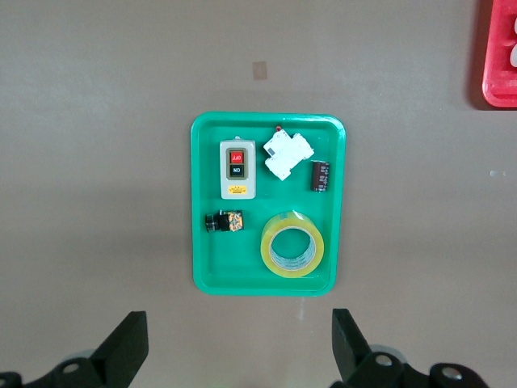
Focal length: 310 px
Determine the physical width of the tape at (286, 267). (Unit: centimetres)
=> 10.9
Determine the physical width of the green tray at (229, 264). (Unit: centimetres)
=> 26.2
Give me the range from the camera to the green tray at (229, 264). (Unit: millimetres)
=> 604
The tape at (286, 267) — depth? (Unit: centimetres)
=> 56.3
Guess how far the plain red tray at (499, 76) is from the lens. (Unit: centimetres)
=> 53.5
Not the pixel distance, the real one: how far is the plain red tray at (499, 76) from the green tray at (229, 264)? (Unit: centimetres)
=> 58.6
